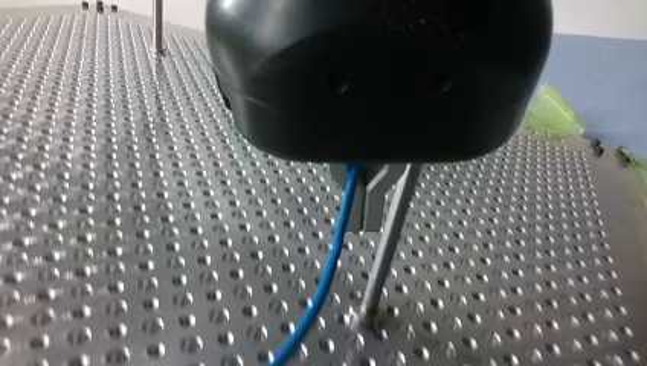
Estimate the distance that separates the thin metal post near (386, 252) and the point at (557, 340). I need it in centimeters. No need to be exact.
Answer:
11 cm
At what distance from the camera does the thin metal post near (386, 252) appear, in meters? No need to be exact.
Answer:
0.21 m
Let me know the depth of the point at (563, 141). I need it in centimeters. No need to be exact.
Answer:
56 cm
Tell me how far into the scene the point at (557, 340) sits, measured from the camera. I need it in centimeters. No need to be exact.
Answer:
24 cm
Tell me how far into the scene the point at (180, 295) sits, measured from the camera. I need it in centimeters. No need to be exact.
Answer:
22 cm
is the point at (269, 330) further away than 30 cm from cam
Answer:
No
